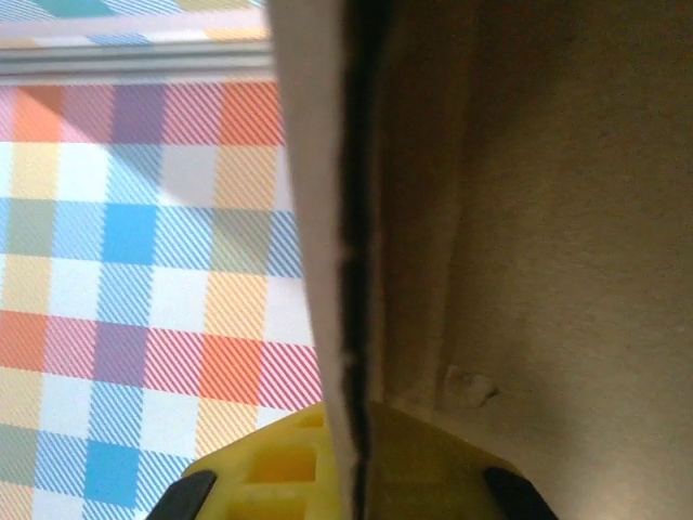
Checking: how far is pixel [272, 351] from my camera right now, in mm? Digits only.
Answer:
566
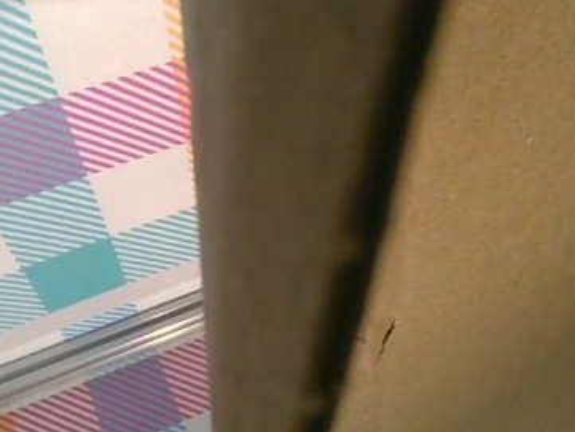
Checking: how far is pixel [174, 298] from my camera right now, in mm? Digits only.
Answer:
719
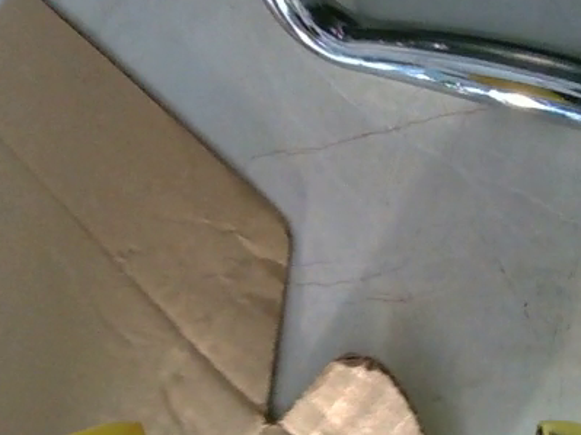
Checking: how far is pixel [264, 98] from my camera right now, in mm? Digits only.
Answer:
134
